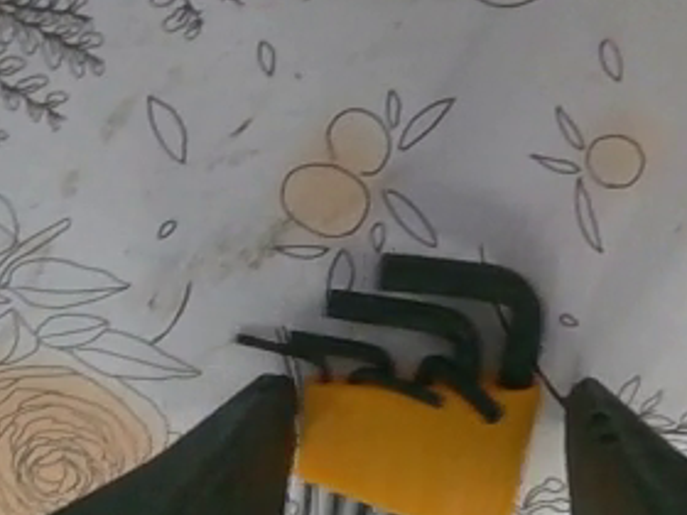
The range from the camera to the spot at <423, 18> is 13.0 centimetres.
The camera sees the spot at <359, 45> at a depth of 13.2 centimetres.
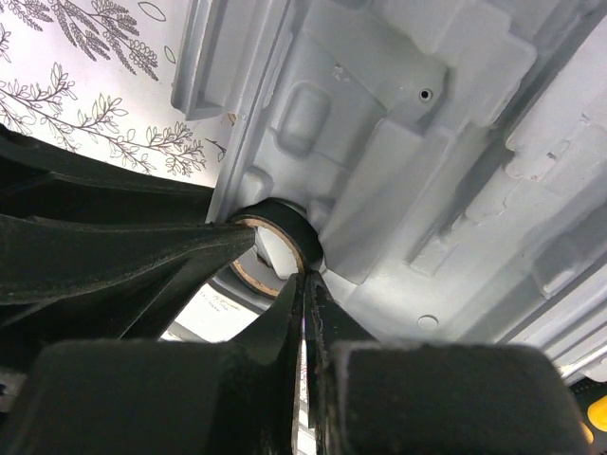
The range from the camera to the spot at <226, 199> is 13.2 centimetres.
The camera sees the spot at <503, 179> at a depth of 10.0 centimetres.
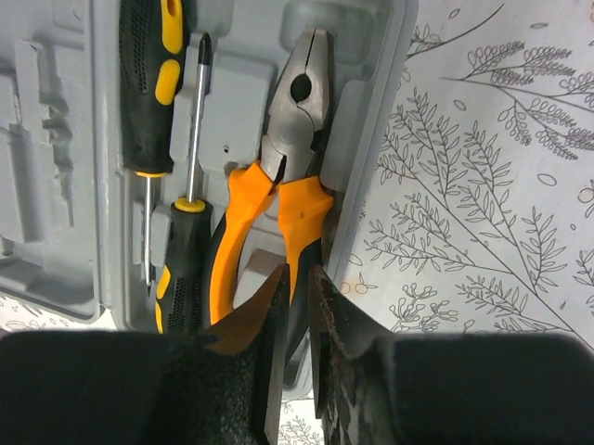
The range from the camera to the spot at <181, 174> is 17.3 centimetres.
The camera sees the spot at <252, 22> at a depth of 14.8 centimetres.
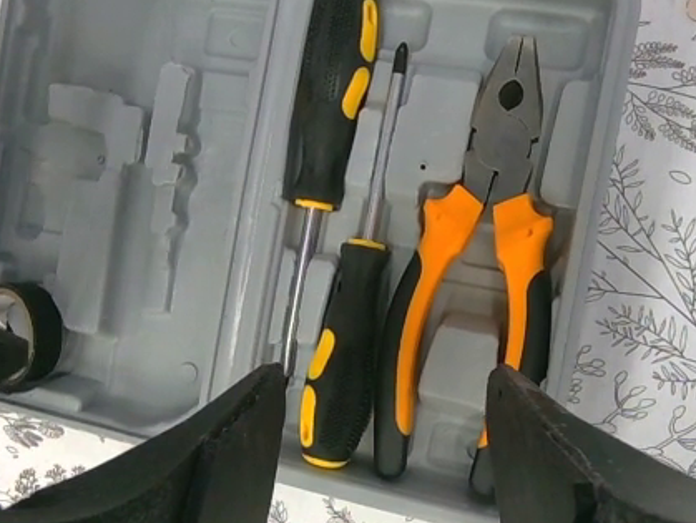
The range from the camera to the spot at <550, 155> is 22.9 centimetres.
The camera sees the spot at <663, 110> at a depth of 23.3 centimetres.
